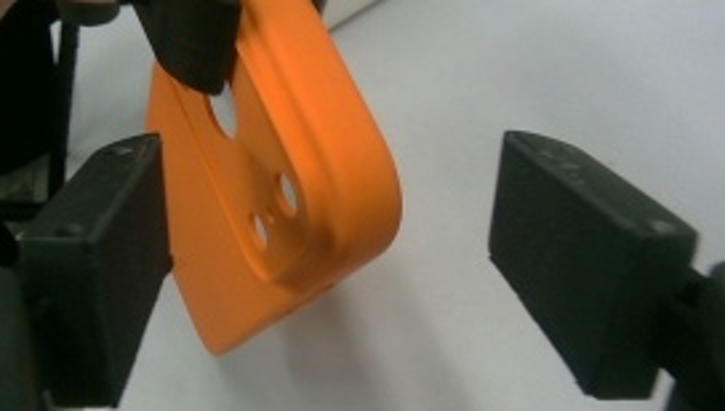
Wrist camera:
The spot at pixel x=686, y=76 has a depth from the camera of 25 cm.
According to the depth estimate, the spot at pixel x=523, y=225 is 10 cm from the camera.
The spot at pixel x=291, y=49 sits 10 cm from the camera.
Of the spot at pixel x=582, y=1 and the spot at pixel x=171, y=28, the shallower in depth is the spot at pixel x=171, y=28.
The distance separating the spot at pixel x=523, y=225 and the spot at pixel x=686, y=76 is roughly 19 cm.
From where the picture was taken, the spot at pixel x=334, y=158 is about 9 cm away.
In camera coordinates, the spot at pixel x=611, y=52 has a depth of 27 cm.
